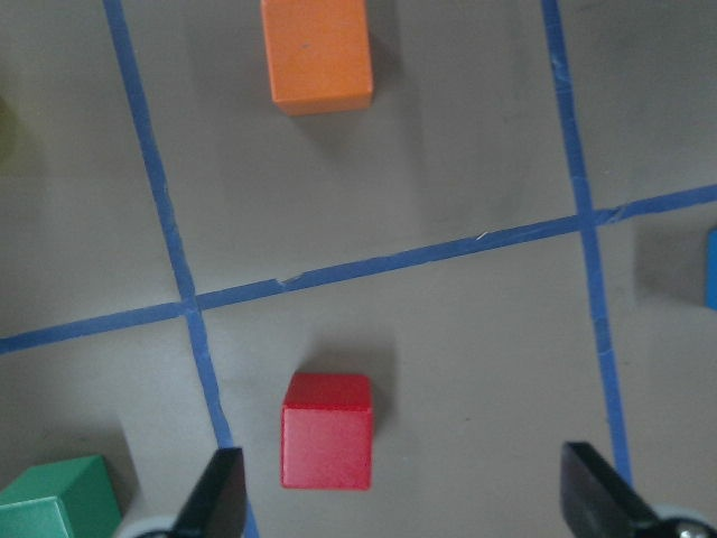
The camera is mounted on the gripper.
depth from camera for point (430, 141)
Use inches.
Its depth is about 12.0 inches.

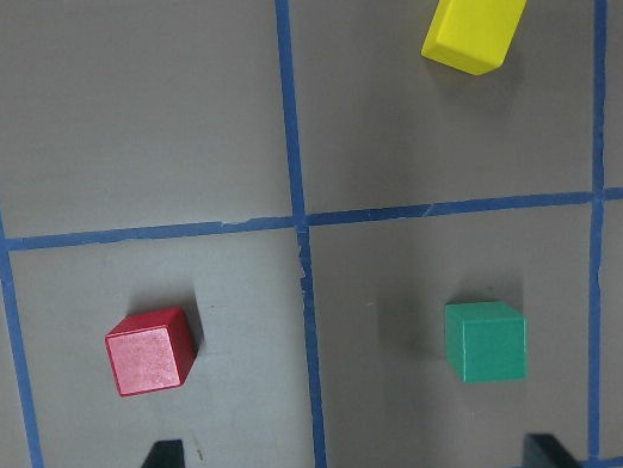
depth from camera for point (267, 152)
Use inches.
Its depth is about 17.2 inches.

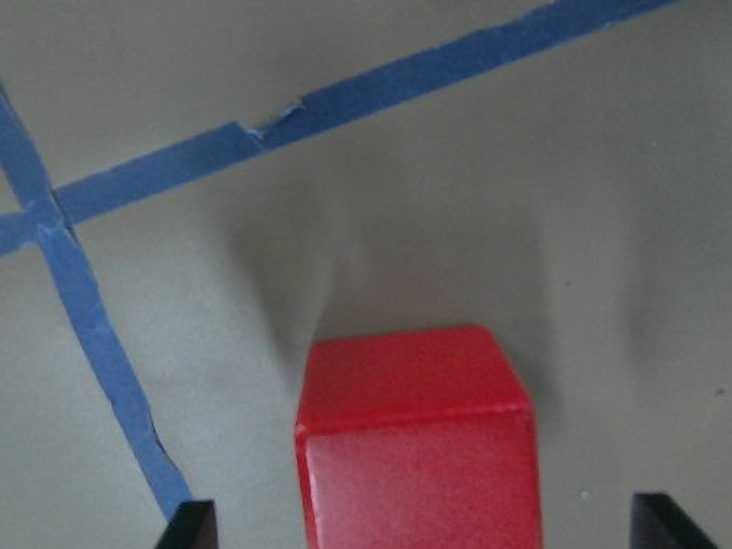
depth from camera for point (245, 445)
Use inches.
Its depth is about 7.4 inches.

